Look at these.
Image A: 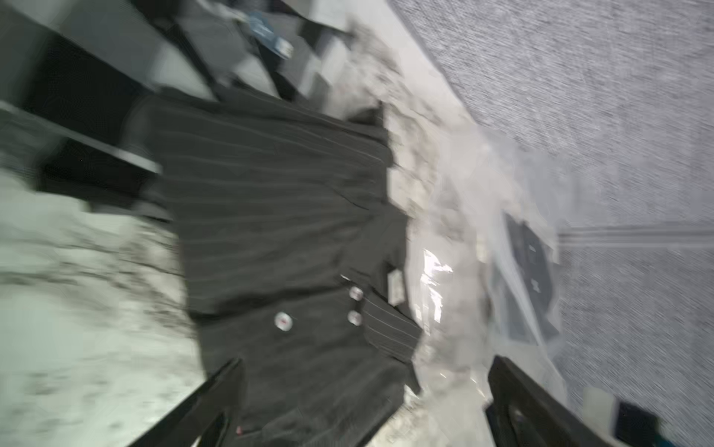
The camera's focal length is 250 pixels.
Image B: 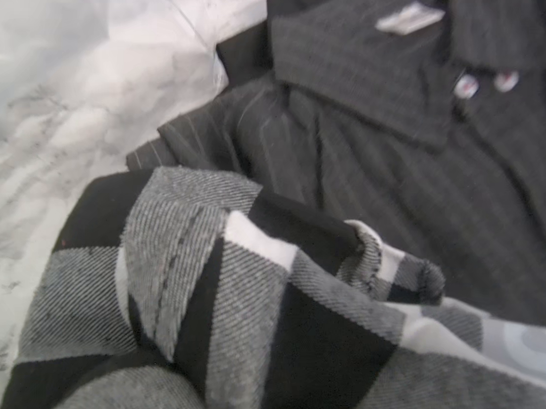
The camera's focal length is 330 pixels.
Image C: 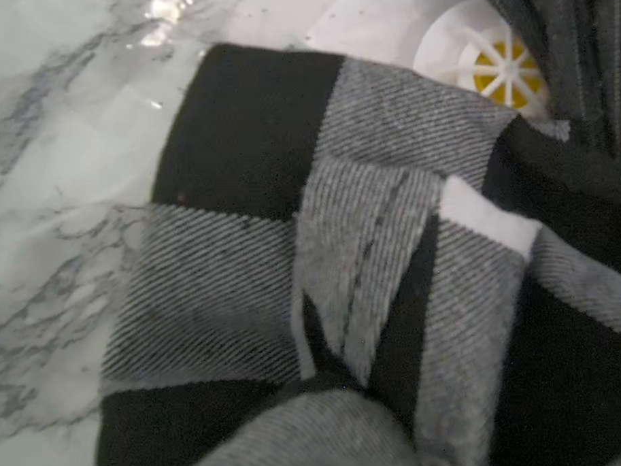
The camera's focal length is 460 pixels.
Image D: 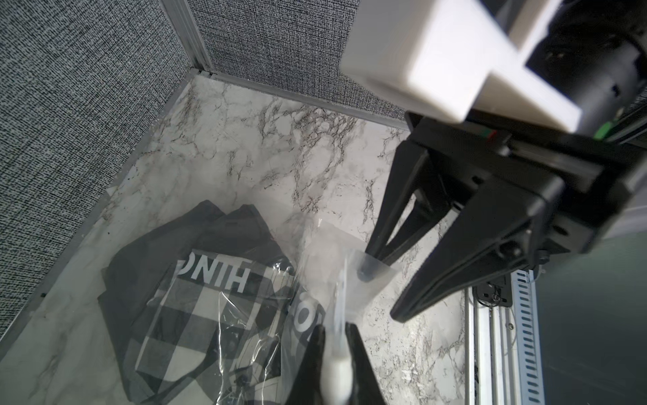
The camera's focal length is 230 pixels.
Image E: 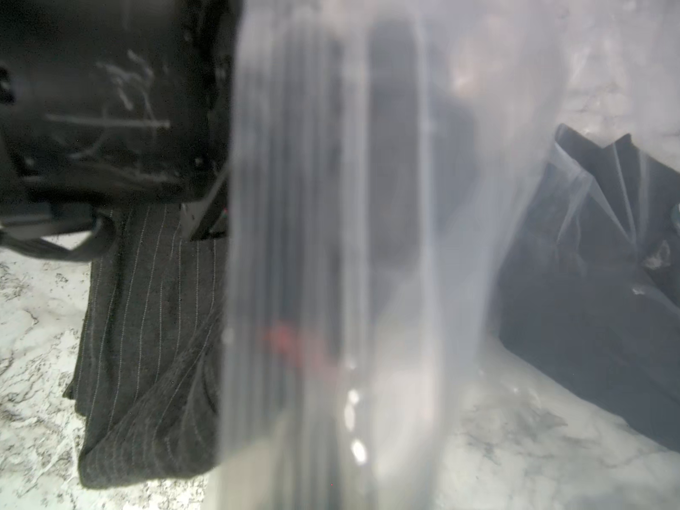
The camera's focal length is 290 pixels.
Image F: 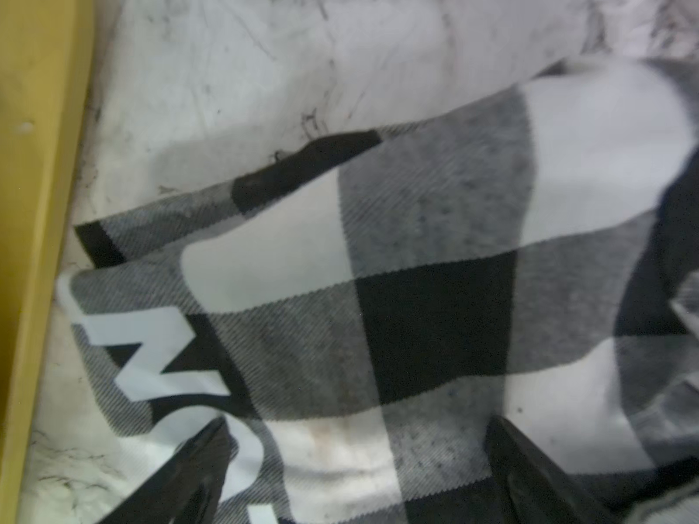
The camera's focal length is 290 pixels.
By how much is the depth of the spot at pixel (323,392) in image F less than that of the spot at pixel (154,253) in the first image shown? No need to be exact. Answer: 3 in
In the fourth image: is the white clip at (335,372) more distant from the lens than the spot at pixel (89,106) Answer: no
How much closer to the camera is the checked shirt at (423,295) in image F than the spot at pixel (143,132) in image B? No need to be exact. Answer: 5 in
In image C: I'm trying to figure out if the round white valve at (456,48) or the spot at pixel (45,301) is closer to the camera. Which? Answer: the round white valve at (456,48)
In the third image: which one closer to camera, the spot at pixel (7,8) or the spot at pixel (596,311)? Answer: the spot at pixel (596,311)
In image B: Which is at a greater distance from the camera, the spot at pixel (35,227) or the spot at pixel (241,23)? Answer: the spot at pixel (241,23)
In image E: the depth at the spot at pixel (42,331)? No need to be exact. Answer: 8 in
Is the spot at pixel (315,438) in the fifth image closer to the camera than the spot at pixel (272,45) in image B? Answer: yes
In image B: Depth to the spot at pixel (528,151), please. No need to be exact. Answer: 7 in
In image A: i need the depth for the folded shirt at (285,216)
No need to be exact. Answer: 9 in
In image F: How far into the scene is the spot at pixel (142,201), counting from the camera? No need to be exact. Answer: 4 in
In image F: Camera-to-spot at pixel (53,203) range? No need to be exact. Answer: 4 in
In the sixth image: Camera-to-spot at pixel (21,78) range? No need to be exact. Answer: 4 in
